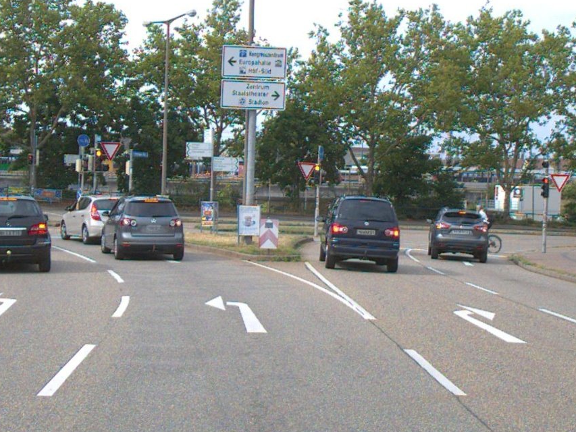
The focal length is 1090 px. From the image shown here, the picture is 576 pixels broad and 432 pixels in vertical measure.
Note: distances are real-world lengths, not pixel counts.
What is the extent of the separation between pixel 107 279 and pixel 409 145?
197 feet

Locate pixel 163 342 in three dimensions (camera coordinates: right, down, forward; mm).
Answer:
(-1363, 1313, 11858)

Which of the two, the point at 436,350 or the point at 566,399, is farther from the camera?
the point at 436,350

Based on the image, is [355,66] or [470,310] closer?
[470,310]

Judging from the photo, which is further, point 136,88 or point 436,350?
point 136,88

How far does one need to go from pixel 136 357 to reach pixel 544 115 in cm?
7059

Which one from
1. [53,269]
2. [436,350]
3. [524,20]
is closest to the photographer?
[436,350]

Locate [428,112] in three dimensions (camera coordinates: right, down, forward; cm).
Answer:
(929, -656, 7259)

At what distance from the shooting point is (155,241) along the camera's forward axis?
27.0m

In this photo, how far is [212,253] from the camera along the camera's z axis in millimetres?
29819

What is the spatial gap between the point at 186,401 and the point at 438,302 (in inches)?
397

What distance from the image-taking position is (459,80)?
79800 millimetres

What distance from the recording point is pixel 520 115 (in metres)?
76.6

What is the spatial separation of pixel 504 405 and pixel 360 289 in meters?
11.0

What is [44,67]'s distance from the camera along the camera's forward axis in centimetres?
6561

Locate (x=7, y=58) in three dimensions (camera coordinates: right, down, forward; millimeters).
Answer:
(-16259, -8716, 62632)

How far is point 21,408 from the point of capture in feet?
25.7

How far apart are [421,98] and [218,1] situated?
48.3ft

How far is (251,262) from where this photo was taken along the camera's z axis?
26.6m

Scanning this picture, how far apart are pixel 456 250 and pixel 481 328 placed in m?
21.3

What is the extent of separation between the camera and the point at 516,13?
78662mm

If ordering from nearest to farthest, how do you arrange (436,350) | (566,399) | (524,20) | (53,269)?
(566,399) → (436,350) → (53,269) → (524,20)

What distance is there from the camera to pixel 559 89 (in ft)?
264
